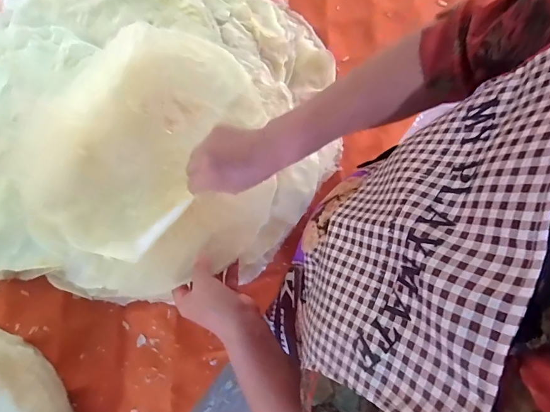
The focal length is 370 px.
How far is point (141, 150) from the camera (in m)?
0.530
